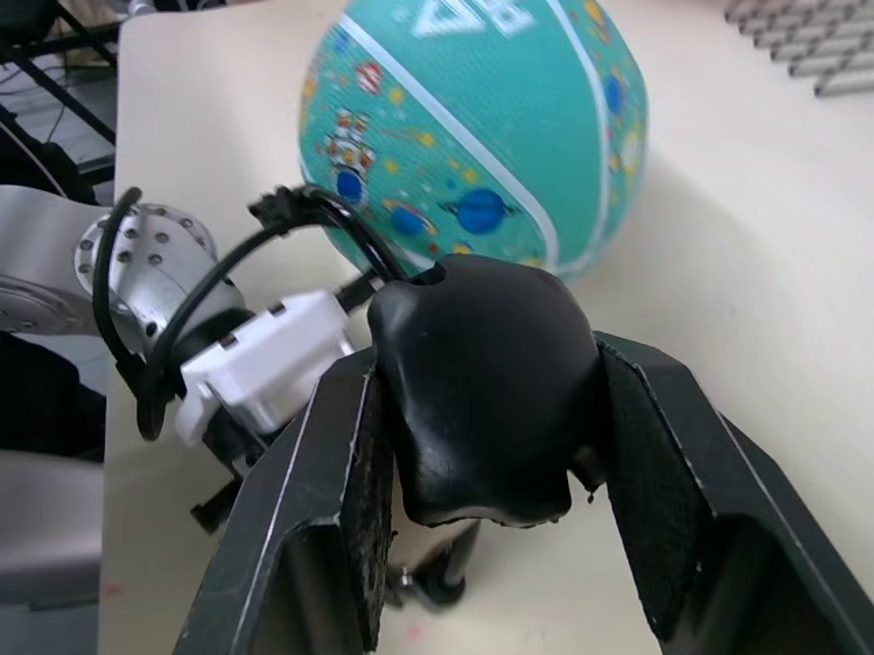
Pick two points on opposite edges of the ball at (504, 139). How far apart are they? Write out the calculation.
Actual size ≈ 15.6 cm
Edges: (299, 139), (646, 139)
Apparent size = 646 - 299 = 347 px
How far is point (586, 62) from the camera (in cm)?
20.6
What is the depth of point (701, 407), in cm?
6.8
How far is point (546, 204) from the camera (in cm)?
21.4
